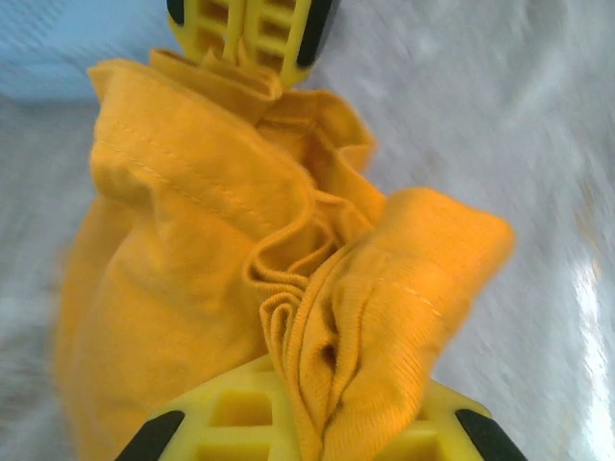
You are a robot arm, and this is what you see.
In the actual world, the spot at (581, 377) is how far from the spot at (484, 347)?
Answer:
55 mm
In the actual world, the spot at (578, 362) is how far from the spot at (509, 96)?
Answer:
218 mm
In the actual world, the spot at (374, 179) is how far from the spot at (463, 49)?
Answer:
164 mm
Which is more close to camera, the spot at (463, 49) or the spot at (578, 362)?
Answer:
the spot at (578, 362)
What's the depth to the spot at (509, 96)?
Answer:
322 mm
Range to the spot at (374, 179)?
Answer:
315 mm
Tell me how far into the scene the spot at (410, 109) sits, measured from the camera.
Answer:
338 mm
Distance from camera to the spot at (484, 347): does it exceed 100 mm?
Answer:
yes
